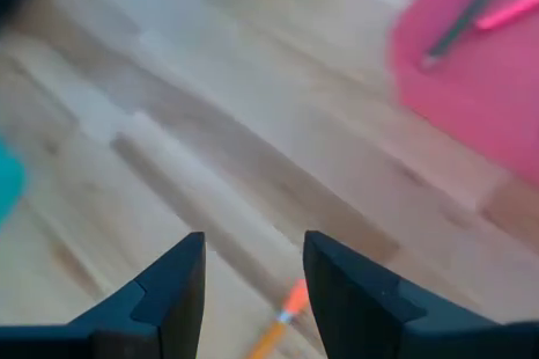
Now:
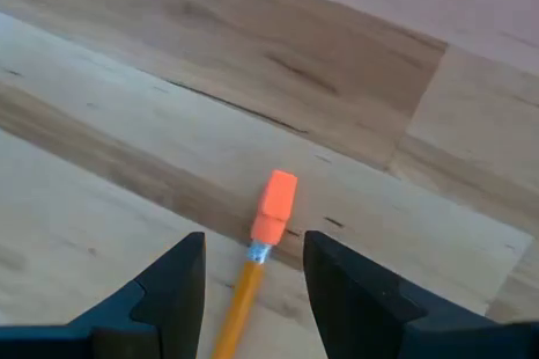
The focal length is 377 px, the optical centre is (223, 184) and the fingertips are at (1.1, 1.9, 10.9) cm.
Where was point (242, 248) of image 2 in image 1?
[275, 313]
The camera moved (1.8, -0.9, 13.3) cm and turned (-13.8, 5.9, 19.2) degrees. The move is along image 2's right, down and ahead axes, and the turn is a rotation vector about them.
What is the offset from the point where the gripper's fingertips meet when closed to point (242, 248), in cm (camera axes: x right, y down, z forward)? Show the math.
In image 1: (275, 313)
Lens distortion: small
Without the rotation = (275, 313) rotated by (13.8, -5.9, -19.2) degrees = (257, 202)
Parallax in y = 202 - 248 = -46 px
Pixels from centre = 202 - 184 = 18 px
Depth = (focal length * move down - pixels from centre * move ahead) / parallax = (377 * (-0.9) - 18 * 13.3) / (-46) = (-339.3 - 239.4) / (-46) = -578.7 / (-46) = 12.6 cm
Right of the camera = (x - centre x) * depth / focal length = (242 - 223) * 12.6 / 377 = 0.6 cm
Down from the camera = (y - centre y) * depth / focal length = (248 - 184) * 12.6 / 377 = 2.1 cm
From the fingertips = (right, down, depth) - fingertips = (0.6, 2.1, 12.6) - (1.1, 1.9, 10.9) = (-0.5, 0.2, 1.7) cm
Between the fingers? maybe
